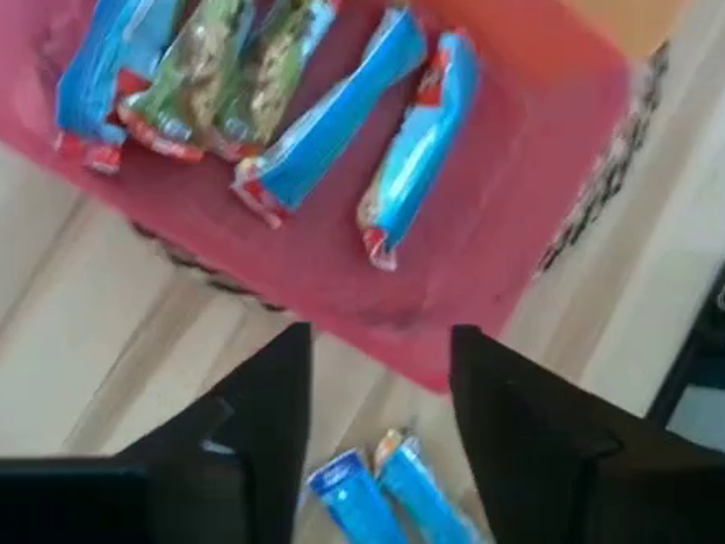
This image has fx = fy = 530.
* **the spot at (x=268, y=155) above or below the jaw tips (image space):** Above.
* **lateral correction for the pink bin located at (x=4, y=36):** Left.
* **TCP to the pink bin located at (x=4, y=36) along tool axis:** 5.2 inches.
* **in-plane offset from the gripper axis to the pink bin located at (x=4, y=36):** 5.7 inches left, 2.6 inches up.
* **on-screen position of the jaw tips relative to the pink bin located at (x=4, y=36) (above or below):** Below.
